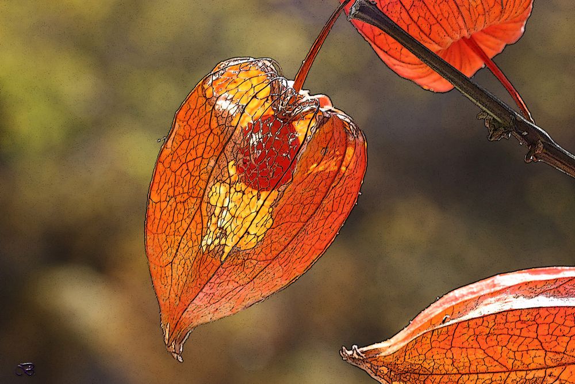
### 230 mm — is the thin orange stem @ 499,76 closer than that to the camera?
yes

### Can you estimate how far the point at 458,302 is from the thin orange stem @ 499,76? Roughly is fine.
About 47 mm, straight-line.

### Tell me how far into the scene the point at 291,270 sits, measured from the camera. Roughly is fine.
Roughly 139 mm.

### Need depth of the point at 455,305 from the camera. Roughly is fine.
It's about 133 mm away.

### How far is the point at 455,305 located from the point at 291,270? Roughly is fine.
About 25 mm apart.

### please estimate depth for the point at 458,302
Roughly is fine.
It's about 134 mm away.

